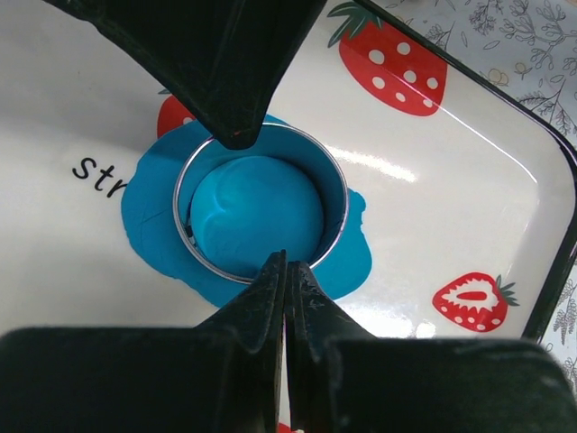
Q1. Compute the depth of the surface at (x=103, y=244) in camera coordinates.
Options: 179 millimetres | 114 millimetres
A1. 179 millimetres

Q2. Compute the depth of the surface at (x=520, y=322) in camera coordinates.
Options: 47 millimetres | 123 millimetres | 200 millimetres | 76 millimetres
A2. 200 millimetres

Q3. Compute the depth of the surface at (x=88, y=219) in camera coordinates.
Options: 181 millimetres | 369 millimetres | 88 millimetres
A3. 181 millimetres

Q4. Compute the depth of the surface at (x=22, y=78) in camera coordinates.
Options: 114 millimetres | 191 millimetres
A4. 191 millimetres

